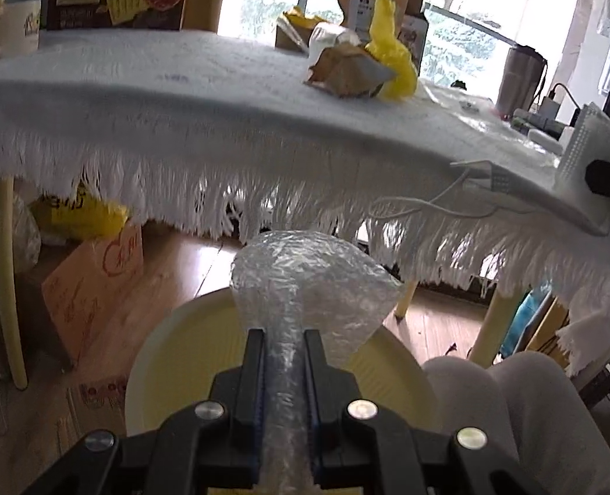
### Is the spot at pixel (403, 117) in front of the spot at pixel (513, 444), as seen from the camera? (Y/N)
N

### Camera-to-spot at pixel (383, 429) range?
About 2.8 inches

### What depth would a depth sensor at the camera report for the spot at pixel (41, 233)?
About 23.7 inches

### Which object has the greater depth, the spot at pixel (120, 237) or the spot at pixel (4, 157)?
The spot at pixel (120, 237)

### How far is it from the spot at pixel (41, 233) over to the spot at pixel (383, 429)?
About 30.7 inches

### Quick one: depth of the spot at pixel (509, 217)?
About 10.9 inches

